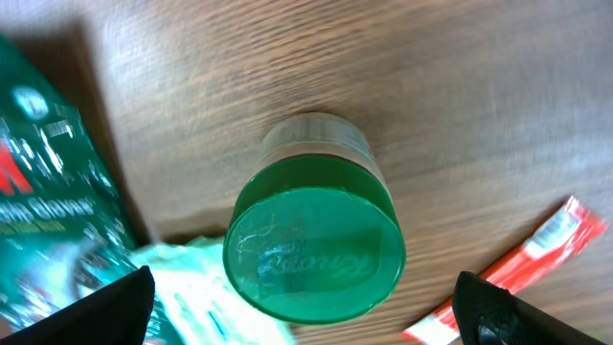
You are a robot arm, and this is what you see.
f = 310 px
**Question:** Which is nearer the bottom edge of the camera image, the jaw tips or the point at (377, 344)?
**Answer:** The point at (377, 344) is closer to the bottom edge than the jaw tips.

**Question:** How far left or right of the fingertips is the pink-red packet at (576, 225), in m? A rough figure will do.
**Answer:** 0.17 m right, approximately.

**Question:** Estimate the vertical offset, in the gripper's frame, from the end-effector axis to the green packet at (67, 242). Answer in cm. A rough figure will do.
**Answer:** Go 6 cm down.

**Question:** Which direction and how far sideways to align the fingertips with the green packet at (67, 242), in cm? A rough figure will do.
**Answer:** 16 cm left, roughly.

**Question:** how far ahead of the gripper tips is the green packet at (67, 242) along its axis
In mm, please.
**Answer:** I'd say 92 mm.

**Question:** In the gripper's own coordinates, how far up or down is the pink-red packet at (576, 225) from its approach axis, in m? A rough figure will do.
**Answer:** Move 0.04 m down.

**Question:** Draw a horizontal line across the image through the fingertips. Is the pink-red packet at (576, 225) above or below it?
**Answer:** In the image, the pink-red packet at (576, 225) is above the fingertips.

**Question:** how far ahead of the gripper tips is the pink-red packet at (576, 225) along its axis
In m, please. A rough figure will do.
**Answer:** Roughly 0.09 m ahead of the tips.

